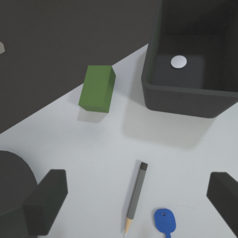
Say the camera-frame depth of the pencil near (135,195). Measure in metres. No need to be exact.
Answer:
About 0.18 metres.
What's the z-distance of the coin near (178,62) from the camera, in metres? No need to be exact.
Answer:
Looks like 0.22 metres.
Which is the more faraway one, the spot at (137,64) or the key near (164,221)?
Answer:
The spot at (137,64) is the farther one.
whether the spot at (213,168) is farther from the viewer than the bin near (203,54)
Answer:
No.
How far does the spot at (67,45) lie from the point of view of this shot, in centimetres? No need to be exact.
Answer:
Somewhere near 156 centimetres.
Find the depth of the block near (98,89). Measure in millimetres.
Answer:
The depth is 214 millimetres.
